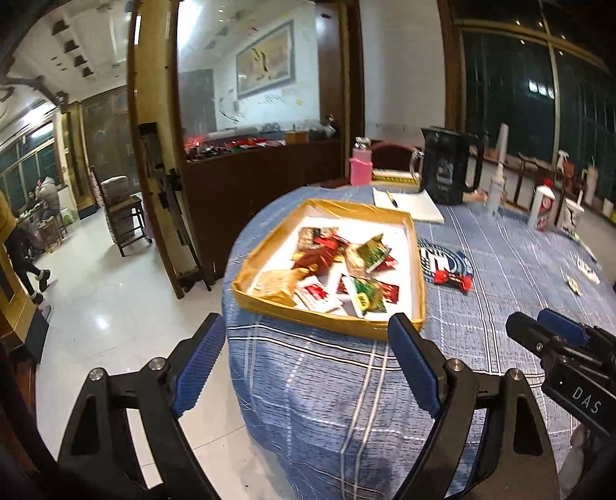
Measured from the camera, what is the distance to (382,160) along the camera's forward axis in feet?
6.09

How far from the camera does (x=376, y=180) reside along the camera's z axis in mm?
938

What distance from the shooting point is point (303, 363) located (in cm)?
22.3

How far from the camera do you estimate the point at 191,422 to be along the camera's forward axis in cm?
73.8

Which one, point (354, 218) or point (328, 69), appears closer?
point (354, 218)

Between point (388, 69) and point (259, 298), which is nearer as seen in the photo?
point (259, 298)

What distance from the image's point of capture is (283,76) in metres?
1.33

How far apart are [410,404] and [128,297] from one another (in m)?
1.89

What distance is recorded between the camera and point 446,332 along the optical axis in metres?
0.24

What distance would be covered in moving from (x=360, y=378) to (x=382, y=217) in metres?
0.35

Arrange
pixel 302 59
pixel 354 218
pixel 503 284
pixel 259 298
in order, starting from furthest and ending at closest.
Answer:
pixel 302 59 > pixel 354 218 > pixel 503 284 > pixel 259 298

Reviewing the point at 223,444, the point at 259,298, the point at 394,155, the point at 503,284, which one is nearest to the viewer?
the point at 259,298

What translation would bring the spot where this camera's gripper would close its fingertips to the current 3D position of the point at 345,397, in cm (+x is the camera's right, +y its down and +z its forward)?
(3.7, 9.8, 5.7)

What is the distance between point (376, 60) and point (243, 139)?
140.5 cm

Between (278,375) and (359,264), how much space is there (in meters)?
0.20

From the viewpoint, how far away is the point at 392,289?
30.3 centimetres

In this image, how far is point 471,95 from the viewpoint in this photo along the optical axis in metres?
1.18

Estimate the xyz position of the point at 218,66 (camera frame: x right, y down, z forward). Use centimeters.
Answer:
(-53.2, -113.9, 103.4)

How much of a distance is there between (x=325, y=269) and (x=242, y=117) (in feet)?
4.68

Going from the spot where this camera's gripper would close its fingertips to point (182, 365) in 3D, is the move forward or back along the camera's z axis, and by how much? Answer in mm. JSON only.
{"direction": "back", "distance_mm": 61}

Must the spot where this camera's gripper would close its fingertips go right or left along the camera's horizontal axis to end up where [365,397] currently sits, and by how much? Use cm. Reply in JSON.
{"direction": "right", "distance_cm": 5.5}

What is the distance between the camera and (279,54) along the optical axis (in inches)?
48.35

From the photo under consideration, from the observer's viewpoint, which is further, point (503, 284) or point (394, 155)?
point (394, 155)

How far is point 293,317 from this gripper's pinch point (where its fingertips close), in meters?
0.12

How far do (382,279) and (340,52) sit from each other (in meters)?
1.88

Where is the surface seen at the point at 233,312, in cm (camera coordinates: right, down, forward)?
(-10.4, 8.4, 32.1)

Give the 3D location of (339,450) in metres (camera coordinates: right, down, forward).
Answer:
(0.028, 0.163, 0.144)
